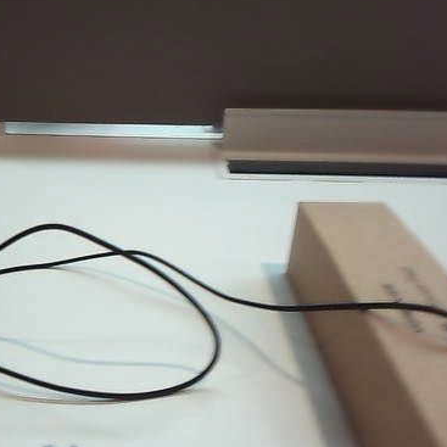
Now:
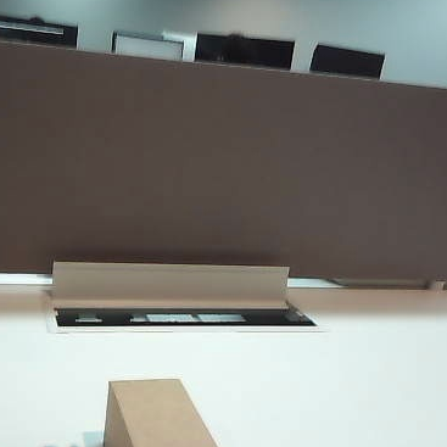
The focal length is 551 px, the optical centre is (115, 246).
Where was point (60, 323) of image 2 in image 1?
[232, 170]
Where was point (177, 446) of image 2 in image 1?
[387, 259]
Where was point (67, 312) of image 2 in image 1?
[238, 162]
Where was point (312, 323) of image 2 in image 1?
out of view
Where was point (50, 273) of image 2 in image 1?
[220, 124]
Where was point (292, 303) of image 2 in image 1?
out of view
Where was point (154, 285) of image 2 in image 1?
[340, 137]
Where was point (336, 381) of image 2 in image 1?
out of view
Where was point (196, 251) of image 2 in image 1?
[396, 97]
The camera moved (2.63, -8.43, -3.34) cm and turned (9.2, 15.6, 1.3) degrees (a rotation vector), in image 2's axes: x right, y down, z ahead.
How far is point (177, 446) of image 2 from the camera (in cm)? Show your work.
Match in image 1: (387, 259)
Lens distortion: small
Corrected for the turn = (387, 259) rotated by (-9.2, -15.6, -1.3) degrees = (222, 340)
Disparity in y = 340 - 446 = -106 px
Pixels from centre = 340 - 246 = 94 px
Depth = (focal length * move down - pixels from centre * move ahead) / disparity = (551 * (-8.43) - 94 * (-3.34)) / (-106) = (-4644.93 - (-313.96)) / (-106) = -4330.97 / (-106) = 40.9 cm
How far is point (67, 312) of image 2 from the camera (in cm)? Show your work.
Match in image 1: (238, 162)
Lens distortion: small
Corrected for the turn = (238, 162) rotated by (-9.2, -15.6, -1.3) degrees = (84, 252)
Disparity in y = 252 - 312 = -60 px
Pixels from centre = 252 - 246 = 6 px
Depth = (focal length * move down - pixels from centre * move ahead) / disparity = (551 * (-8.43) - 6 * (-3.34)) / (-60) = (-4644.93 - (-20.04)) / (-60) = -4624.89 / (-60) = 77.1 cm
